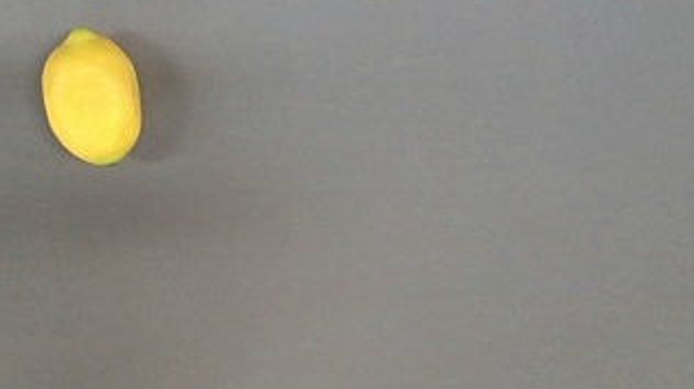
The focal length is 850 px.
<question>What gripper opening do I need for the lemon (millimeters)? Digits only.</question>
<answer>61</answer>
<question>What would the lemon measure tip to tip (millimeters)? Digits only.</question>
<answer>85</answer>
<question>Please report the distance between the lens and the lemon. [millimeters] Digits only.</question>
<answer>536</answer>
